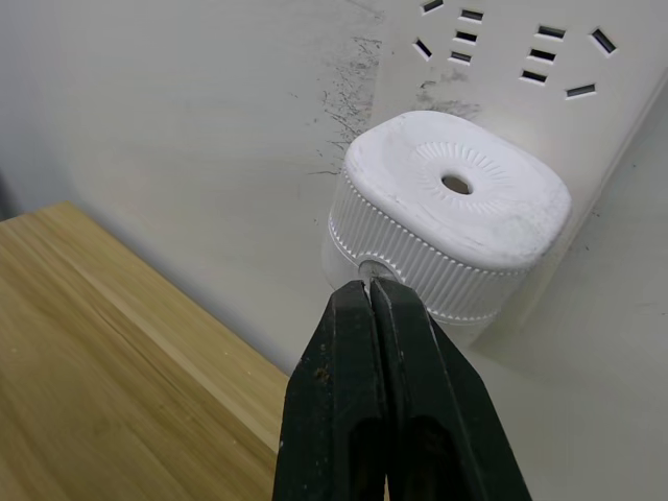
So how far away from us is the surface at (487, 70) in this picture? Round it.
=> Around 14 centimetres.
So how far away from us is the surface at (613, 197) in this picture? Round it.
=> Around 15 centimetres.
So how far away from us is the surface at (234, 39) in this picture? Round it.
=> Around 24 centimetres.
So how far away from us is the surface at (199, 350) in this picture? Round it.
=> Around 35 centimetres.
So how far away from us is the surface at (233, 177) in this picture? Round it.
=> Around 30 centimetres.
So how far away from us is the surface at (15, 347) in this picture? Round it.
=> Around 33 centimetres.
